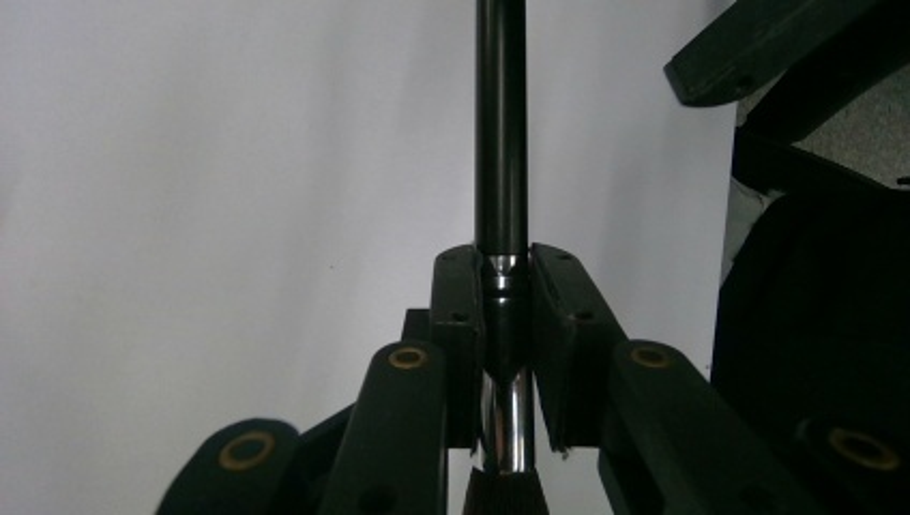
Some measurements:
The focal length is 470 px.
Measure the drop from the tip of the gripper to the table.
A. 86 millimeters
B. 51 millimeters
A
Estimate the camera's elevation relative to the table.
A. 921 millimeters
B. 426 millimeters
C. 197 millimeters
C
